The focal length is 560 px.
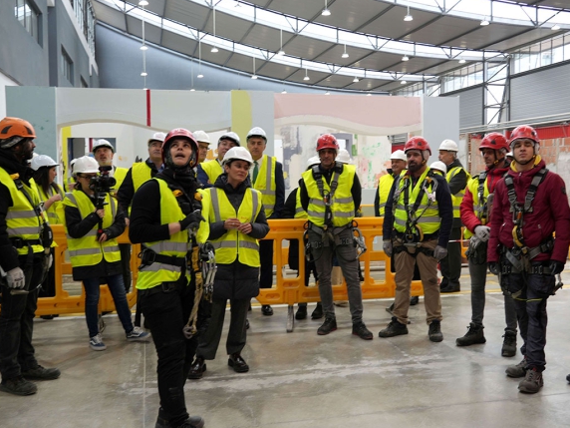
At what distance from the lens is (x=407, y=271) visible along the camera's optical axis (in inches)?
236

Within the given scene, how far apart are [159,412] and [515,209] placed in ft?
10.6

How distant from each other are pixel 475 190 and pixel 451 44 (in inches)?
792

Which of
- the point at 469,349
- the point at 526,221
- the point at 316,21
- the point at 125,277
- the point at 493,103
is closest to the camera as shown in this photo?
the point at 526,221

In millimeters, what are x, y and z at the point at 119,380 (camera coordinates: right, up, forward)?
(-1437, -1450, 4976)

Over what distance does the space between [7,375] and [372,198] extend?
866 centimetres

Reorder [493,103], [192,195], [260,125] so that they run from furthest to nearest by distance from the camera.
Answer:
[493,103] → [260,125] → [192,195]

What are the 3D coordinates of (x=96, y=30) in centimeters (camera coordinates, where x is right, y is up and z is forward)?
(-1123, 1098, 3394)

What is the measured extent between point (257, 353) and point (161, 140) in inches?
106

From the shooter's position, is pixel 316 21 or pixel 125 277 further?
pixel 316 21

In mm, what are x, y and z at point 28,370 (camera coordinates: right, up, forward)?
(-2215, -1357, 5004)

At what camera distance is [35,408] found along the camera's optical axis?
443 centimetres

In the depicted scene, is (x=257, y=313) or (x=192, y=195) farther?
(x=257, y=313)

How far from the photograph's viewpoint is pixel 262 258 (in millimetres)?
7070

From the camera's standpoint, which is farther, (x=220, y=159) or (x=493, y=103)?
(x=493, y=103)

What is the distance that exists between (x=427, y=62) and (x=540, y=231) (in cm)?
2511

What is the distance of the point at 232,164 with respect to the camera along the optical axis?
15.9 feet

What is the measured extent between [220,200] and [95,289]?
1.88m

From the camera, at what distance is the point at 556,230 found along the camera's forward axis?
4454 millimetres

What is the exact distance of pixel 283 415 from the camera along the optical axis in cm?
414

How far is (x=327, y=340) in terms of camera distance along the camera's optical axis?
19.7 feet

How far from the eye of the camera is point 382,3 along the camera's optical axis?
62.7 feet

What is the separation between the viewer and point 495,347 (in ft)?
18.5
